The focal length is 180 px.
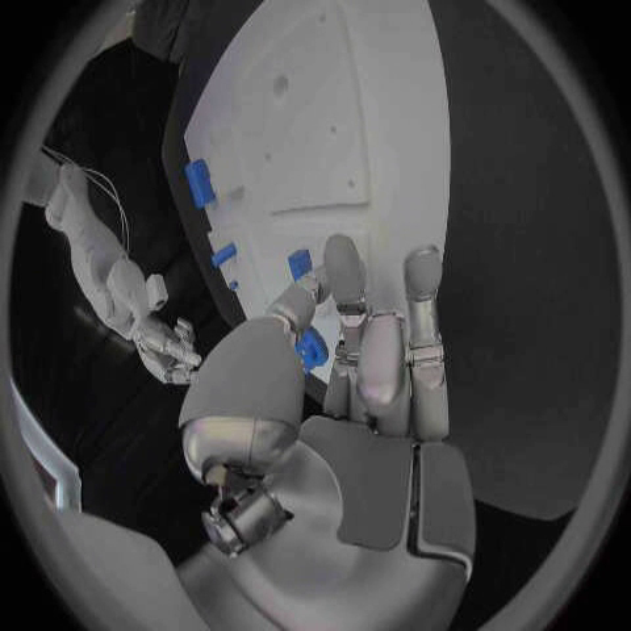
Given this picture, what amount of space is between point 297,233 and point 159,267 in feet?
3.675

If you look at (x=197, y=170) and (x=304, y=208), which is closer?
(x=304, y=208)

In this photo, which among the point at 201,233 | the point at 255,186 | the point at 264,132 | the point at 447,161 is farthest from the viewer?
the point at 201,233

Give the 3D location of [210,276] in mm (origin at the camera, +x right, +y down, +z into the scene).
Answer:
(-360, -109, 544)

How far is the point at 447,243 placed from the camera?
0.100 metres

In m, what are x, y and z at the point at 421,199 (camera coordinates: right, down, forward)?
(0.066, -0.060, 0.096)

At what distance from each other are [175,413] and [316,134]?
1160 millimetres

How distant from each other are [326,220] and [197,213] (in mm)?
394

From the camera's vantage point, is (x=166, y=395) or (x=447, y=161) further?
(x=166, y=395)

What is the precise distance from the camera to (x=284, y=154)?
0.427 feet

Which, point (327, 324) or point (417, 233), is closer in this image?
point (417, 233)

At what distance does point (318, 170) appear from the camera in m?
0.120

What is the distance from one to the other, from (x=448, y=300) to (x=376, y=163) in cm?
9.5

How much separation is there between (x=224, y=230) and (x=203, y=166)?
0.302ft

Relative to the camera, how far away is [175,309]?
1.054 metres

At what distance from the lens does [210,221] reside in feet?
0.999

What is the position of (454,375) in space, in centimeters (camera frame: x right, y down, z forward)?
(13.1, 4.5, 14.2)

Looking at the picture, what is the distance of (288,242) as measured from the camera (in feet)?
0.619

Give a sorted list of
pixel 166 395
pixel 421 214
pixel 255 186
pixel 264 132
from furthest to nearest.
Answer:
pixel 166 395 > pixel 255 186 > pixel 264 132 > pixel 421 214

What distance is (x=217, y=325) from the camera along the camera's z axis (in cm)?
124.9

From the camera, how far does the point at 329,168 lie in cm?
11.5

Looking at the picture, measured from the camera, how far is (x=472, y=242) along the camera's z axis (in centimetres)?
8.8

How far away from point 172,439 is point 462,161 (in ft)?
3.807
